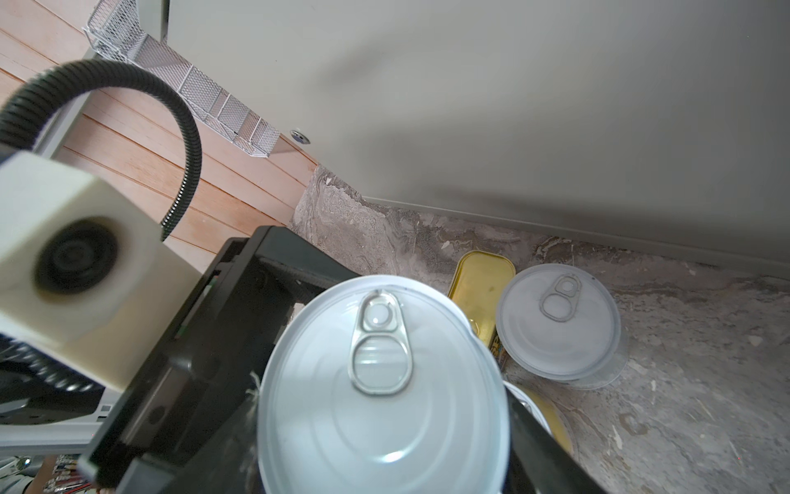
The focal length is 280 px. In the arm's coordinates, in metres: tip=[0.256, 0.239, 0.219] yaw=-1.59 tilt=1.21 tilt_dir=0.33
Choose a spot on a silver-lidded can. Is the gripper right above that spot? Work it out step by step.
Silver-lidded can: pixel (560, 321)
Where the gripper would land: (372, 399)
Gap right in the image ≈ 0.044 m
Gap up in the image ≈ 0.053 m
Image right, in the arm's axes = (cos(yaw), sin(yaw)) = (cos(-1.59), sin(-1.59)) = (-0.019, -1.000)
Image up, in the arm's axes = (-sin(yaw), cos(yaw)) = (1.000, -0.019)
Move = gap right * image right + gap up * image up = 0.044 * (-0.019, -1.000) + 0.053 * (1.000, -0.019) = (0.052, -0.045) m
New position = tip + move = (0.256, 0.239) + (0.052, -0.045) = (0.308, 0.194) m
Distance to move = sqrt(0.052^2 + (-0.045)^2) = 0.069 m
Lined up (within 0.02 m)? 0.069 >= 0.02, so no
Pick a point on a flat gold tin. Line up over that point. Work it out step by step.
Flat gold tin: pixel (483, 282)
Where the gripper would land: (372, 399)
Gap right in the image ≈ -0.005 m, ignoring height (the point only appears right of the landing spot because of the viewpoint)
Gap up in the image ≈ 0.102 m
Image right, in the arm's axes = (cos(yaw), sin(yaw)) = (cos(-1.59), sin(-1.59)) = (-0.019, -1.000)
Image up, in the arm's axes = (-sin(yaw), cos(yaw)) = (1.000, -0.019)
Move = gap right * image right + gap up * image up = -0.005 * (-0.019, -1.000) + 0.102 * (1.000, -0.019) = (0.102, 0.003) m
New position = tip + move = (0.256, 0.239) + (0.102, 0.003) = (0.358, 0.242) m
Distance to move = sqrt(0.102^2 + 0.003^2) = 0.102 m
Already lined up (within 0.02 m)? 0.102 >= 0.02, so no
